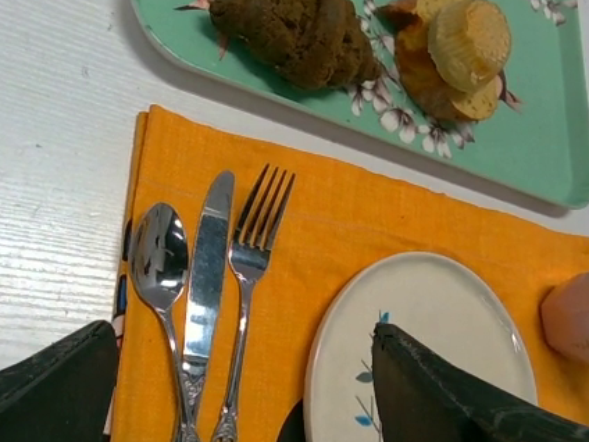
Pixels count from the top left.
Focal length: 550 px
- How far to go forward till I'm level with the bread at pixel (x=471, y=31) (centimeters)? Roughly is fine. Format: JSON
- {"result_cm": 28}
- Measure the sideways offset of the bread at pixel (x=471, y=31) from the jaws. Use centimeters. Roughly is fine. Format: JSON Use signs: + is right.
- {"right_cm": 15}
